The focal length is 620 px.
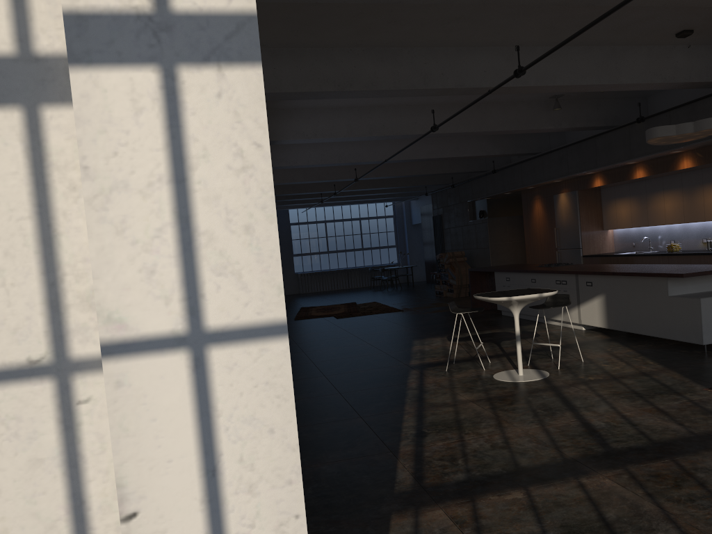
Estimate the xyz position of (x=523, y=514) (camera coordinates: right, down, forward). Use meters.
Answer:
(0.80, 1.33, 3.49)

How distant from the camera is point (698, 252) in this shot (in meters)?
10.3

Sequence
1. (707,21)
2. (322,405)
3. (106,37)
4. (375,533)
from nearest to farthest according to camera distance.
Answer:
(106,37) → (375,533) → (322,405) → (707,21)

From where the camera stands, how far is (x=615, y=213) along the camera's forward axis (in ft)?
42.3

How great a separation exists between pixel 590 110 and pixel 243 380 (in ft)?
37.0

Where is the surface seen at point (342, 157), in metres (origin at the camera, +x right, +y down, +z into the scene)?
(-0.85, -2.63, 13.14)

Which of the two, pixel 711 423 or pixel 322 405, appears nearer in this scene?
pixel 711 423

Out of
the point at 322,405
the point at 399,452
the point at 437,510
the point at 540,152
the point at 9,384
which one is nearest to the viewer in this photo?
the point at 9,384

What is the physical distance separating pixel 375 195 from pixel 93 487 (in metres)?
22.0

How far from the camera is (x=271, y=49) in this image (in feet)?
23.1

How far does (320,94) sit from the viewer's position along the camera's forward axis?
7.36 meters

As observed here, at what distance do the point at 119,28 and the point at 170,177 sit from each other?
1.09 feet

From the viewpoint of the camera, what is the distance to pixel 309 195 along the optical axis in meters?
20.5

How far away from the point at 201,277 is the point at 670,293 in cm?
753

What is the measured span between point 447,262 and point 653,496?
14.3m

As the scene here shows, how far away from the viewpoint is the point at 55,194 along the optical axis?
1422mm

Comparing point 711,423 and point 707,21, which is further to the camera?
point 707,21

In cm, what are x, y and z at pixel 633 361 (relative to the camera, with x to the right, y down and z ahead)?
(294, 94, 720)

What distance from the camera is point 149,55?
1338 mm

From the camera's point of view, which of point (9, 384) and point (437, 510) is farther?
point (437, 510)

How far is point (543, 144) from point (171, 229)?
13.9 metres

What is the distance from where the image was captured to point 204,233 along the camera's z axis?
1377 millimetres

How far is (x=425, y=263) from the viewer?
83.4ft
